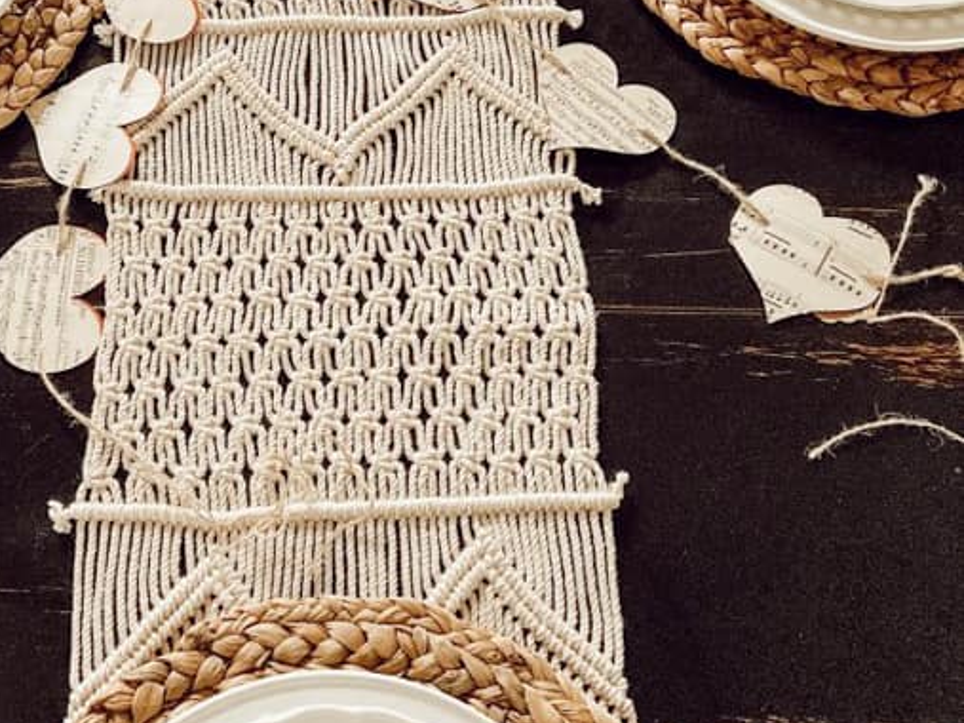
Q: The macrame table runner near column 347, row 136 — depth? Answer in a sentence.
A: The z-distance from the camera to the macrame table runner near column 347, row 136 is 1.30 metres.
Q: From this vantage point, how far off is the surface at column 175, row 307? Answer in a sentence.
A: From where the picture was taken, the surface at column 175, row 307 is about 1.23 metres away.
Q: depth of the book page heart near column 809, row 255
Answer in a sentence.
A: The estimated depth of the book page heart near column 809, row 255 from the camera is 1.25 metres.
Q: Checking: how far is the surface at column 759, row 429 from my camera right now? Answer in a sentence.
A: Looking through the camera, the surface at column 759, row 429 is about 1.19 metres away.
